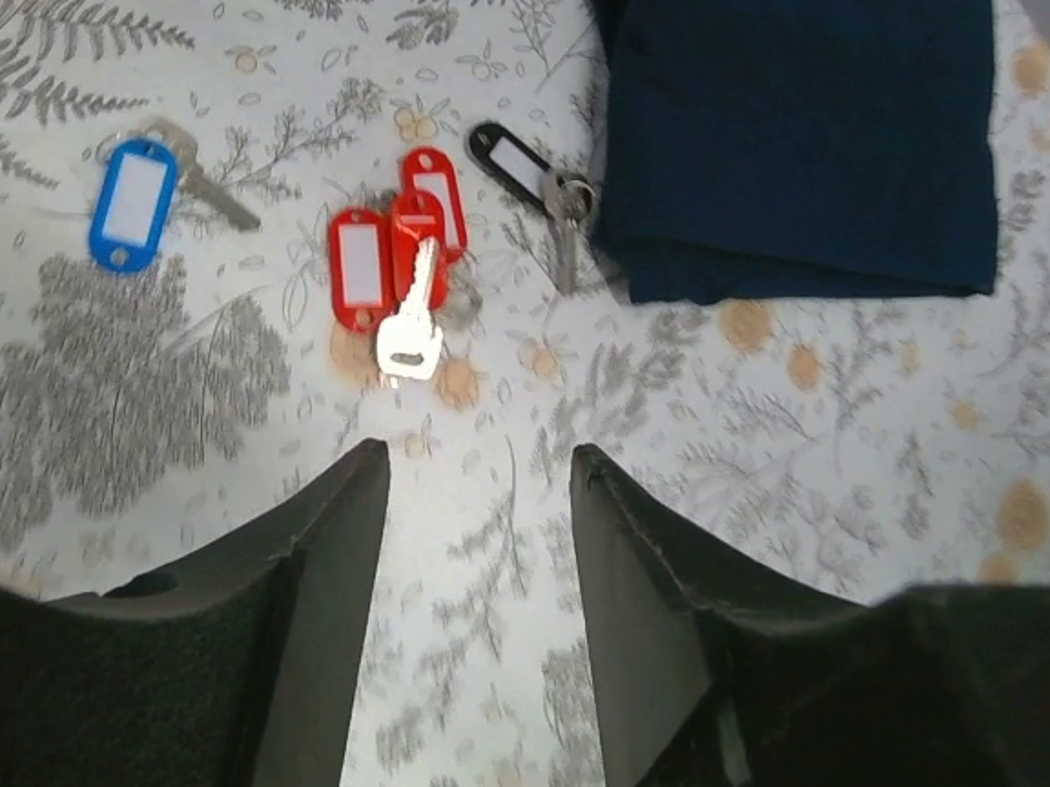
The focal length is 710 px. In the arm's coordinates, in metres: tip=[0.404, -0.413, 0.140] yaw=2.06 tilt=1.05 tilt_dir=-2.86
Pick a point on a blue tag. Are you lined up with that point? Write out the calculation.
Blue tag: at (132, 208)
Spot straight below the gripper: (358, 462)
Gap right in the picture ≈ -0.083 m
Gap up in the picture ≈ 0.087 m
Picture right, in the arm's axes = (cos(yaw), sin(yaw)) = (cos(2.06), sin(2.06)) = (-0.470, 0.883)
Picture up, in the arm's axes = (-sin(yaw), cos(yaw)) = (-0.883, -0.470)
Move = gap right × picture right + gap up × picture up = -0.083 × (-0.470, 0.883) + 0.087 × (-0.883, -0.470) = (-0.038, -0.114) m
New position = tip + move = (0.404, -0.413) + (-0.038, -0.114) = (0.366, -0.527) m
Distance to move = √((-0.038)² + (-0.114)²) = 0.120 m
Lined up (within 0.02 m)? 0.120 ≥ 0.02, so no
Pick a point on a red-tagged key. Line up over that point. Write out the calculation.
Red-tagged key: at (360, 259)
Spot straight below the gripper: (358, 462)
Gap right in the picture ≈ -0.003 m
Gap up in the picture ≈ 0.076 m
Picture right, in the arm's axes = (cos(yaw), sin(yaw)) = (cos(2.06), sin(2.06)) = (-0.470, 0.883)
Picture up, in the arm's axes = (-sin(yaw), cos(yaw)) = (-0.883, -0.470)
Move = gap right × picture right + gap up × picture up = -0.003 × (-0.470, 0.883) + 0.076 × (-0.883, -0.470) = (-0.066, -0.038) m
New position = tip + move = (0.404, -0.413) + (-0.066, -0.038) = (0.338, -0.451) m
Distance to move = √((-0.066)² + (-0.038)²) = 0.076 m
Lined up before moving (within 0.02 m)? 0.076 ≥ 0.02, so no
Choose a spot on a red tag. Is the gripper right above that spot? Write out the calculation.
Red tag: at (429, 172)
Spot straight below the gripper: (358, 462)
Gap right in the picture ≈ 0.024 m
Gap up in the picture ≈ 0.114 m
Picture right, in the arm's axes = (cos(yaw), sin(yaw)) = (cos(2.06), sin(2.06)) = (-0.470, 0.883)
Picture up, in the arm's axes = (-sin(yaw), cos(yaw)) = (-0.883, -0.470)
Move = gap right × picture right + gap up × picture up = 0.024 × (-0.470, 0.883) + 0.114 × (-0.883, -0.470) = (-0.112, -0.032) m
New position = tip + move = (0.404, -0.413) + (-0.112, -0.032) = (0.292, -0.445) m
Distance to move = √((-0.112)² + (-0.032)²) = 0.116 m
Lined up (within 0.02 m)? 0.116 ≥ 0.02, so no
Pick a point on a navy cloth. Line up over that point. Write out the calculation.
Navy cloth: at (801, 93)
Spot straight below the gripper: (358, 462)
Gap right in the picture ≈ 0.187 m
Gap up in the picture ≈ 0.166 m
Picture right, in the arm's axes = (cos(yaw), sin(yaw)) = (cos(2.06), sin(2.06)) = (-0.470, 0.883)
Picture up, in the arm's axes = (-sin(yaw), cos(yaw)) = (-0.883, -0.470)
Move = gap right × picture right + gap up × picture up = 0.187 × (-0.470, 0.883) + 0.166 × (-0.883, -0.470) = (-0.234, 0.087) m
New position = tip + move = (0.404, -0.413) + (-0.234, 0.087) = (0.170, -0.326) m
Distance to move = √((-0.234)² + 0.087²) = 0.250 m
Lined up before moving (within 0.02 m)? 0.250 ≥ 0.02, so no
